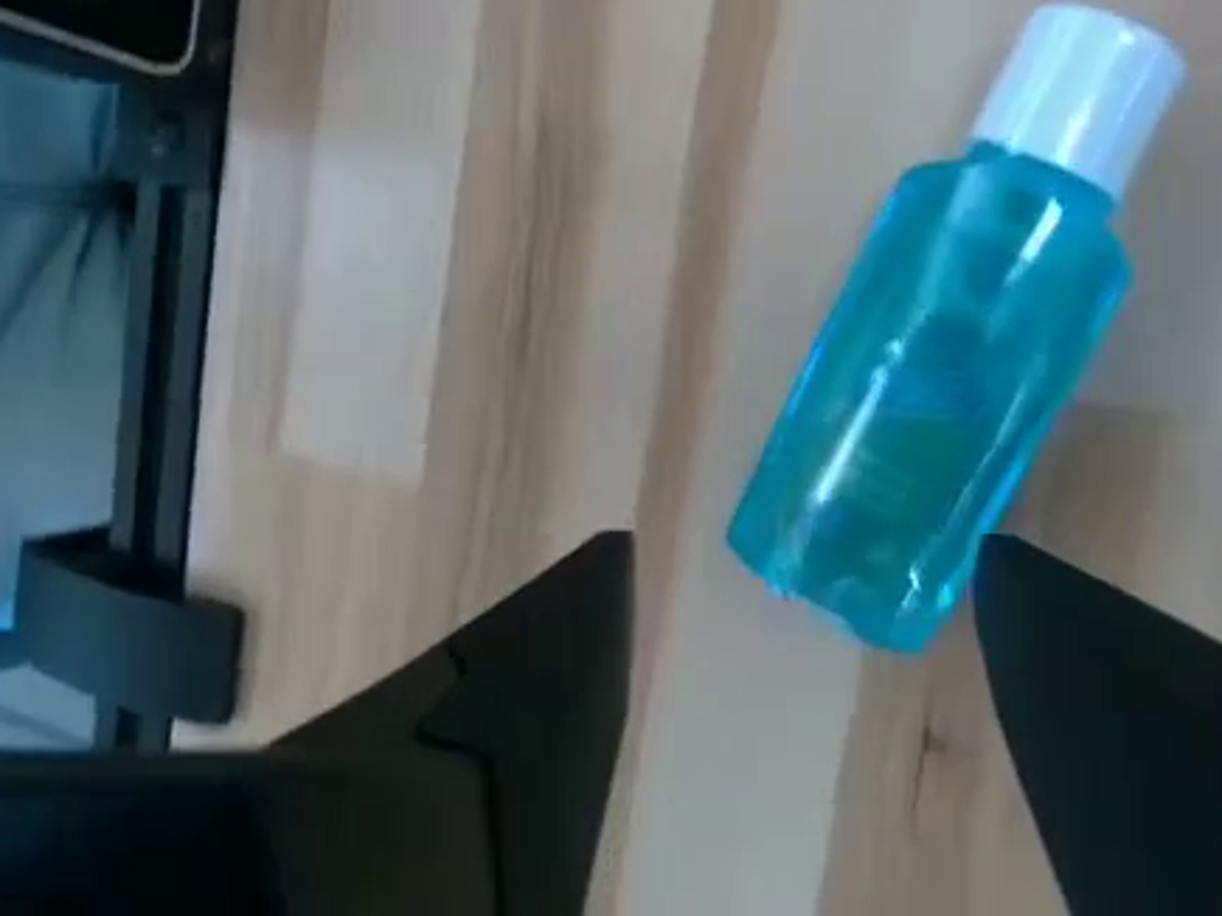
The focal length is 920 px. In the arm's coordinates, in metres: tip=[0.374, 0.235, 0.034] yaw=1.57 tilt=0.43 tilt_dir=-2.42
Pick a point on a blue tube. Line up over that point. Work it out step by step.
Blue tube: at (934, 389)
Where the gripper would land: (836, 540)
Offset right in the image ≈ 0.013 m
Offset up in the image ≈ 0.022 m
Image right, in the arm's axes = (cos(yaw), sin(yaw)) = (cos(1.57), sin(1.57)) = (0.001, 1.000)
Image up, in the arm's axes = (-sin(yaw), cos(yaw)) = (-1.000, 0.001)
Move = offset right × image right + offset up × image up = 0.013 × (0.001, 1.000) + 0.022 × (-1.000, 0.001) = (-0.022, 0.013) m
Goal = tip + move = (0.374, 0.235) + (-0.022, 0.013) = (0.352, 0.248) m
Distance to move = √((-0.022)² + 0.013²) = 0.026 m
Already lined up (within 0.02 m)? 0.026 ≥ 0.02, so no
